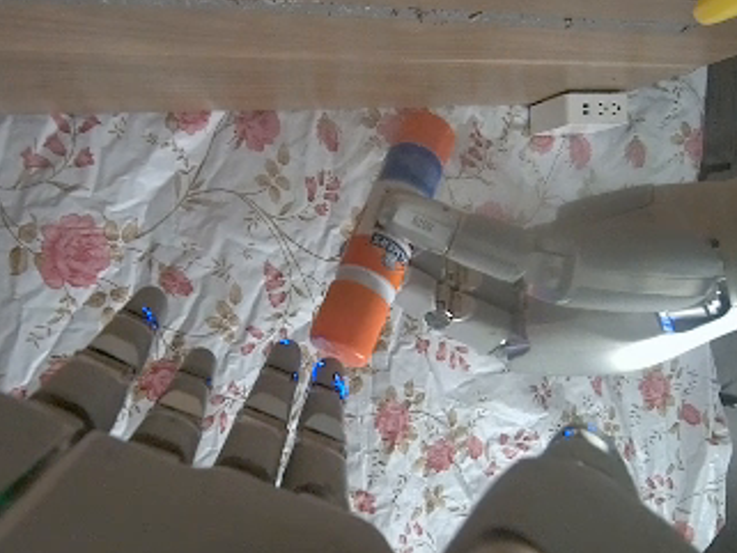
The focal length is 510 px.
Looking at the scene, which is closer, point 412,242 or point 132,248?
point 412,242

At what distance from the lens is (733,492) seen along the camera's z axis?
6.511ft

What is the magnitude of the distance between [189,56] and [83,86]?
0.114 m

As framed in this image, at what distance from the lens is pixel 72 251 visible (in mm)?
555

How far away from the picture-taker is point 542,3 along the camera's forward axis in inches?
19.96

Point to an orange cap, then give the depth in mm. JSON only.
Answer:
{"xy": [359, 313], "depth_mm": 206}

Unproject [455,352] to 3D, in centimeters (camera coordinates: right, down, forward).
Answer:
(12.3, 10.7, 77.2)

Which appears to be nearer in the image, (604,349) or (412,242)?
(412,242)

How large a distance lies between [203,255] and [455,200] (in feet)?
1.219

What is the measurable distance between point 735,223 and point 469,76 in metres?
0.506

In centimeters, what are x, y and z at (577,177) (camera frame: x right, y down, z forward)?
(33.9, -14.4, 94.6)

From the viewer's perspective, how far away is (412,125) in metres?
0.239

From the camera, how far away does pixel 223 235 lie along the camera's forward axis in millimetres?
637

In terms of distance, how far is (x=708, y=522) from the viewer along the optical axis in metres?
1.060

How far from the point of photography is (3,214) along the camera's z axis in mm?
525

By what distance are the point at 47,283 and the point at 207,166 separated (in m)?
0.230

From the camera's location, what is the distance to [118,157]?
1.917 feet

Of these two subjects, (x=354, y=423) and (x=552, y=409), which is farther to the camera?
(x=552, y=409)
